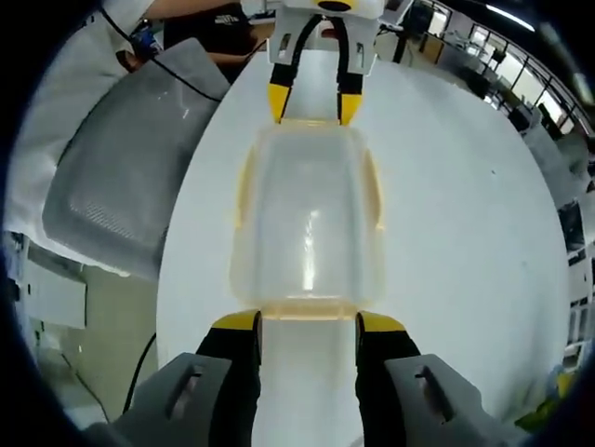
When the surface at (302, 187) and the surface at (379, 88) are compared by camera distance, the farther is the surface at (379, 88).
As for the surface at (193, 142) and the surface at (257, 330), the farther away is the surface at (193, 142).
The straight-line distance between the surface at (193, 142) and the surface at (284, 260) is 28 centimeters.
The surface at (167, 192) is at a depth of 25 centimeters.
Measured from the camera, the farther of the surface at (260, 164) and the surface at (284, 260) is the surface at (260, 164).
distance from the surface at (257, 330) to the surface at (379, 88) is roughly 49 centimeters
The distance from the surface at (167, 192) to the surface at (302, 187) is 21 centimeters.
